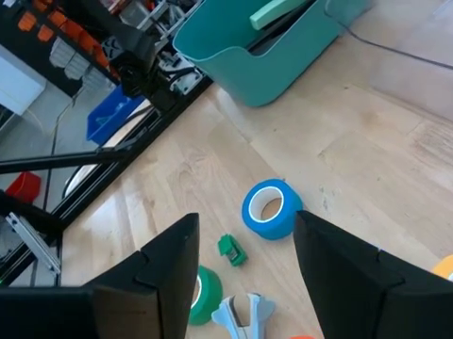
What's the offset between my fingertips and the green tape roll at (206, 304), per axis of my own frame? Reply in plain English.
You'd move 2.2 cm left, 18.2 cm down and 15.0 cm forward.

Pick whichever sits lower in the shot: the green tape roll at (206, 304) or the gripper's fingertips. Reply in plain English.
The green tape roll at (206, 304) is lower in the shot.

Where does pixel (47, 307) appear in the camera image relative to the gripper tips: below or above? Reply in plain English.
Pixel (47, 307) appears below the gripper tips in the camera image.

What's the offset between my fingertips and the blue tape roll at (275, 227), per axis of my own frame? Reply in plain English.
You'd move 4.7 cm right, 10.5 cm down and 17.4 cm forward.

